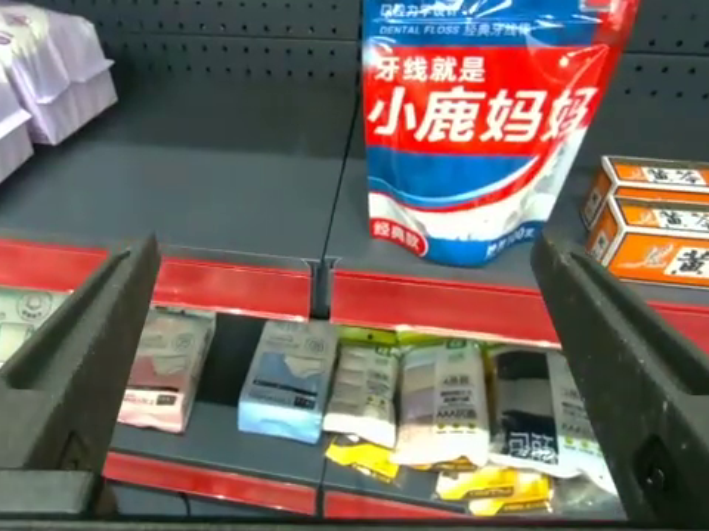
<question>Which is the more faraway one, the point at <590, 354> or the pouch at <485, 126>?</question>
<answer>The pouch at <485, 126></answer>
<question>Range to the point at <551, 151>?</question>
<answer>30.3 centimeters</answer>
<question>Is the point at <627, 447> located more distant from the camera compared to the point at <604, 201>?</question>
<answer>No</answer>
